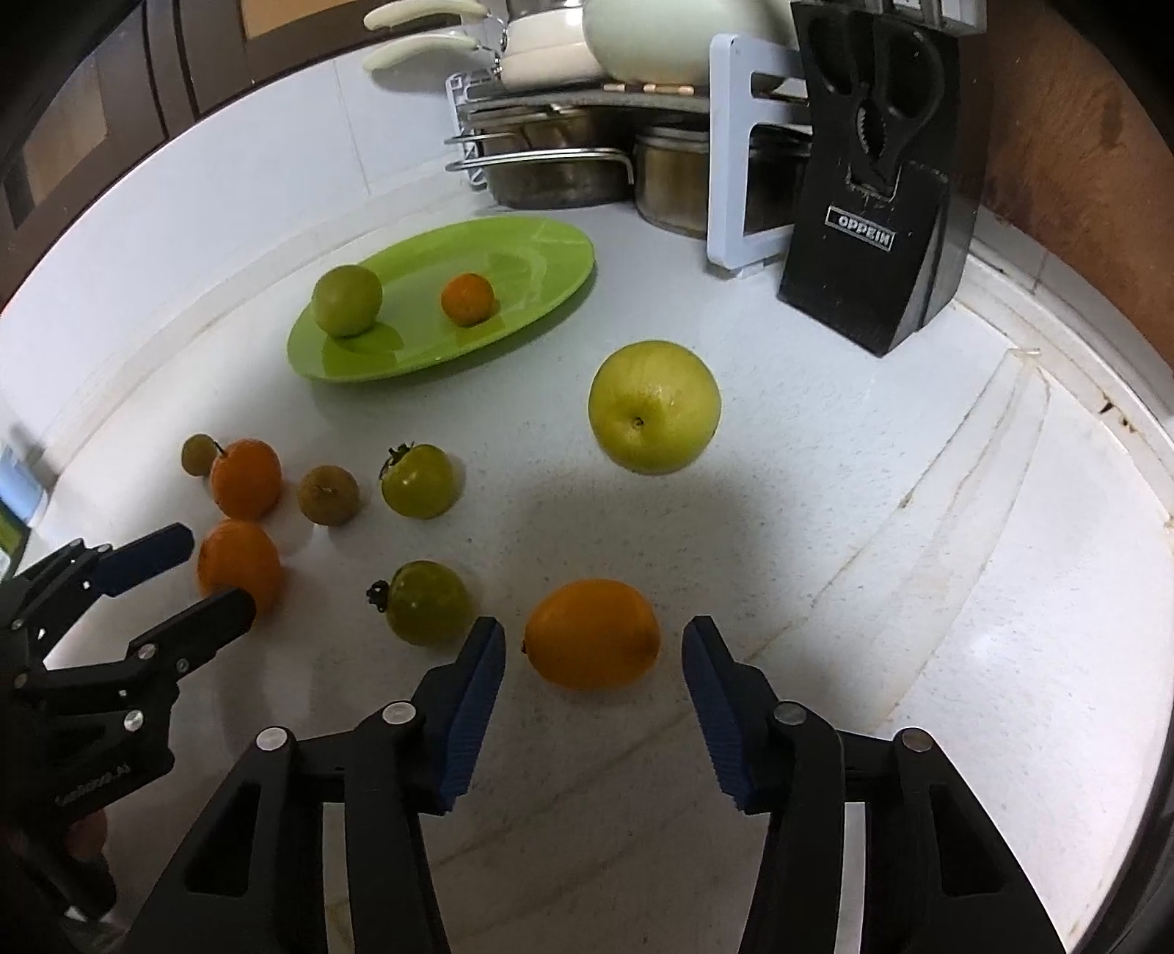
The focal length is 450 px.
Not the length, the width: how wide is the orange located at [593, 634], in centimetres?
3.7 cm
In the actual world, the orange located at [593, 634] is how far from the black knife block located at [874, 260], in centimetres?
23.4 cm
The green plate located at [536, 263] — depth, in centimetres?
28.6 cm
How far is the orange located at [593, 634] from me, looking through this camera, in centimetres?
11.6 cm
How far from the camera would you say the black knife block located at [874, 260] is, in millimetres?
184 mm
